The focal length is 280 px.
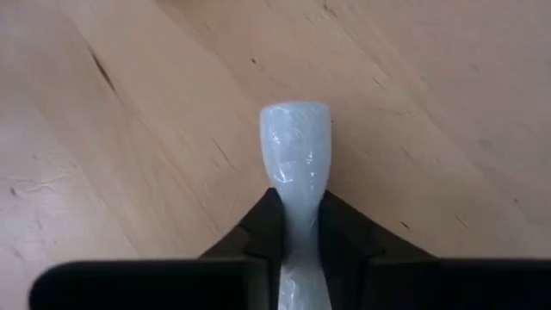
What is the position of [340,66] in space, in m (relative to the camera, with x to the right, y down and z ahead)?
(0.027, -0.035, 0.112)

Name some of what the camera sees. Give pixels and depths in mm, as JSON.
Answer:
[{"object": "white stick", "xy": [295, 155], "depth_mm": 89}]

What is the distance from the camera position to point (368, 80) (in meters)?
0.110

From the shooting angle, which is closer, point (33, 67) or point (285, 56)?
point (285, 56)

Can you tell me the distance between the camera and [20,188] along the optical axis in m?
0.151

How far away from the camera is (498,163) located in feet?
0.324

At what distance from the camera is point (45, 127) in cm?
14.8

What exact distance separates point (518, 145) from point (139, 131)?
0.512 ft

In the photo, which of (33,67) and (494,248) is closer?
(494,248)

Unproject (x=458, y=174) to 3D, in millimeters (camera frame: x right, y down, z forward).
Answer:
(68, 8, 102)

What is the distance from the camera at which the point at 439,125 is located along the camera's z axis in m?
0.103

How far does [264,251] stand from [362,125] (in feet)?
0.228

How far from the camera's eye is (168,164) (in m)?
0.130

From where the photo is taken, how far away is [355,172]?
11.0 centimetres

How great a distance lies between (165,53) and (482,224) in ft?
0.490

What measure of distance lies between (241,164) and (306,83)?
0.044 m

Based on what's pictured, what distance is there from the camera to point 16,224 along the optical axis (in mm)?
152

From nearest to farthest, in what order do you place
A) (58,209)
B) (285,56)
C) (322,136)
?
(322,136) → (285,56) → (58,209)
